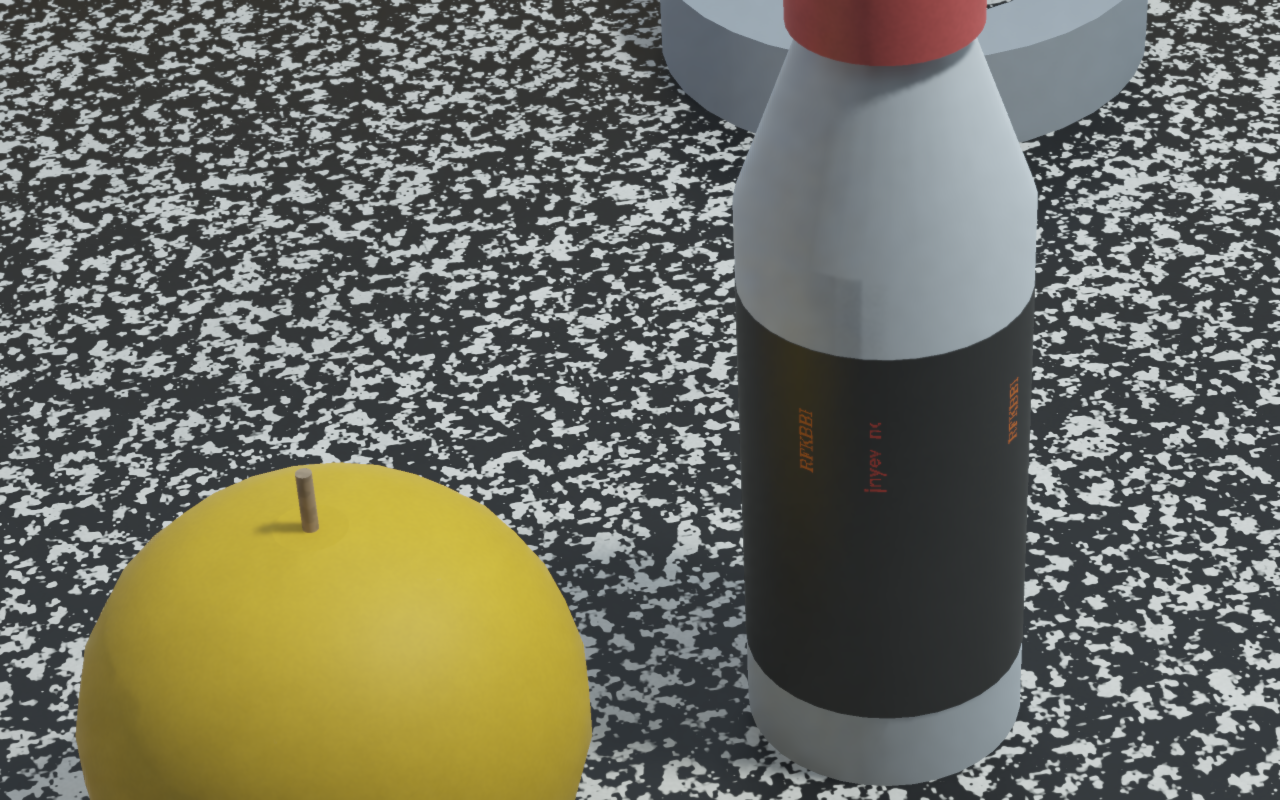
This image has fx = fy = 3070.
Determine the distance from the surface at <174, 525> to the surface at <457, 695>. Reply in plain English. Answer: The direct distance between the surface at <174, 525> and the surface at <457, 695> works out to 0.056m.
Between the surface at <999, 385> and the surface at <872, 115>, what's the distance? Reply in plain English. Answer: The estimated distance from the surface at <872, 115> to the surface at <999, 385> is 0.052m.
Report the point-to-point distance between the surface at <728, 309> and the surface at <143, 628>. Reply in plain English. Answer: Between the surface at <728, 309> and the surface at <143, 628>, the distance is 0.207m.
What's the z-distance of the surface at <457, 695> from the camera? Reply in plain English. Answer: Relative to the camera, the surface at <457, 695> sits at a depth of 0.444m.
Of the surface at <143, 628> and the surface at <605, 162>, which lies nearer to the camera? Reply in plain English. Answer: Checking the surface at <143, 628> against the surface at <605, 162>, the one with less depth is the surface at <143, 628>.
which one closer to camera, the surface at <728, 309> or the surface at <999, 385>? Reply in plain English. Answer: Looking at the surface at <728, 309> and the surface at <999, 385>, what sits nearer the lens is the surface at <999, 385>.
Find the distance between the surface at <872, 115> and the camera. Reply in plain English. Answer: The scene depth at the surface at <872, 115> is 0.447m.
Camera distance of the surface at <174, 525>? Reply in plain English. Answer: Seen from the camera, the surface at <174, 525> lies at a depth of 0.469m.
